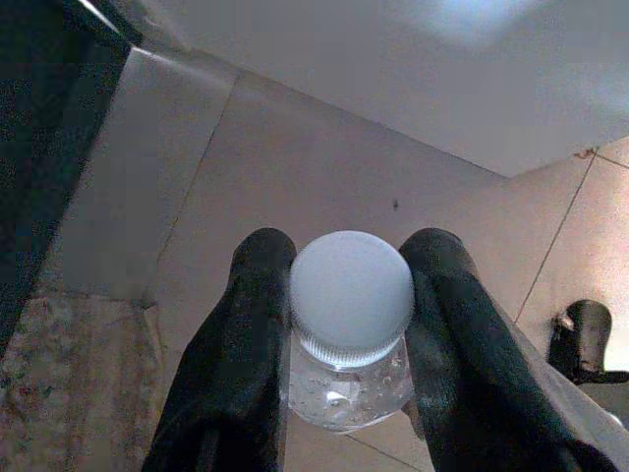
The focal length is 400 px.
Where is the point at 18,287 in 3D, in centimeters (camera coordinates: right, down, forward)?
(-51.4, 8.9, 68.3)

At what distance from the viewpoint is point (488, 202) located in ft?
2.133

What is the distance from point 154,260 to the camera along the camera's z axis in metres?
0.695

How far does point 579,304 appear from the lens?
0.630 meters

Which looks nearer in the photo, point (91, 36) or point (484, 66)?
point (484, 66)

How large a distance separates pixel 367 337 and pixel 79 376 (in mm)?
772

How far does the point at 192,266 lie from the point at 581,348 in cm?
63.5

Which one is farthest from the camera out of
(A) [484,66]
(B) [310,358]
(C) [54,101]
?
(C) [54,101]

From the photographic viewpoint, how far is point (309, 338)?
0.081 m

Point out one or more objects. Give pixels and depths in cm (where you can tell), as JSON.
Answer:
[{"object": "white cap", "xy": [350, 296], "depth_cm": 8.2}, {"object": "clear bottle", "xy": [350, 379]}]

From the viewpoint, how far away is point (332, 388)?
0.344ft

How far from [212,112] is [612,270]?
705 millimetres

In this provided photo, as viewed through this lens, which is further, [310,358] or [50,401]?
[50,401]

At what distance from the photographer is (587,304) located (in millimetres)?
626

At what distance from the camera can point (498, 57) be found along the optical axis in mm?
326

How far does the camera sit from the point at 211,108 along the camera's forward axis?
0.684 meters

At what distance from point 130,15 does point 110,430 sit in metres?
0.678

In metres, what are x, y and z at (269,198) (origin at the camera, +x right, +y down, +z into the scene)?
(-0.082, -0.063, 0.681)
